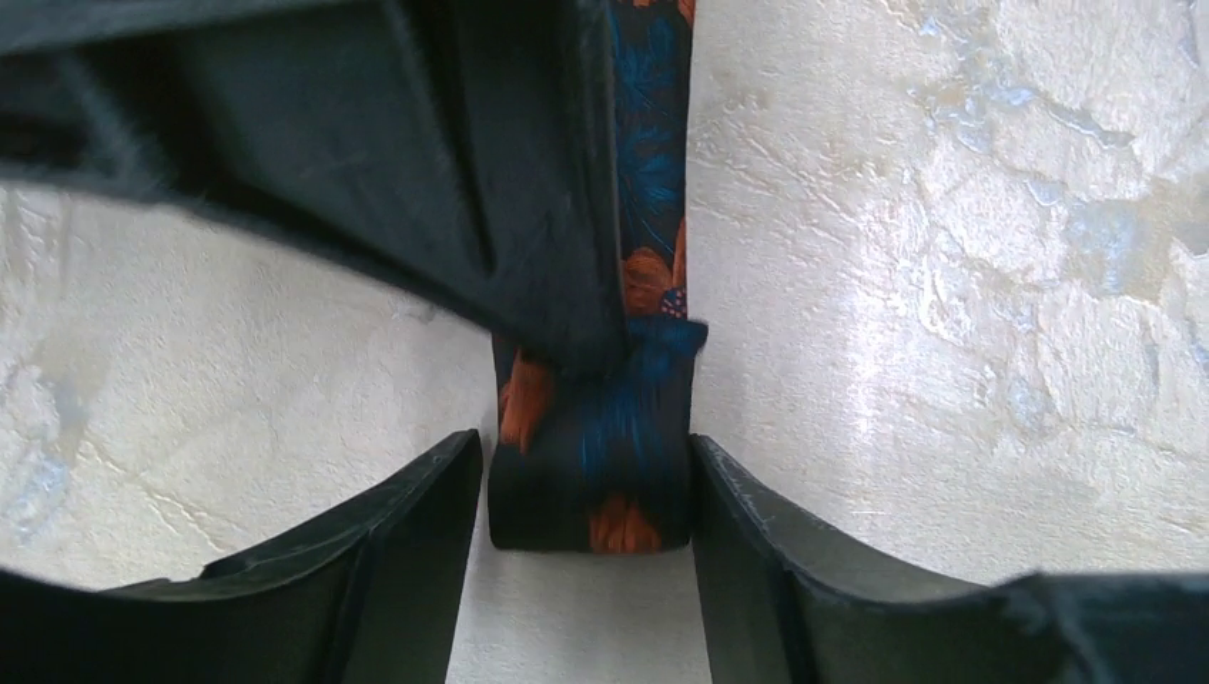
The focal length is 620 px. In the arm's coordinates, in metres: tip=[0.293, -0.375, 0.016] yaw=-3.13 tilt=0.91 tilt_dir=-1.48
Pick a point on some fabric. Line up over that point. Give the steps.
Fabric: at (589, 485)
Where the gripper would land: (582, 446)
Error right in the picture ≈ 0.005 m
Error up in the picture ≈ -0.006 m
Picture right, in the arm's axes = (cos(yaw), sin(yaw)) = (cos(-3.13), sin(-3.13)) = (-1.000, -0.012)
Picture up, in the arm's axes = (-sin(yaw), cos(yaw)) = (0.012, -1.000)
Move = error right × picture right + error up × picture up = 0.005 × (-1.000, -0.012) + (-0.006) × (0.012, -1.000) = (-0.005, 0.006) m
Goal = tip + move = (0.293, -0.375) + (-0.005, 0.006) = (0.288, -0.369) m
Length of the move = √((-0.005)² + 0.006²) = 0.008 m
Lined up to begin with (within 0.02 m)? 0.008 < 0.02, so yes
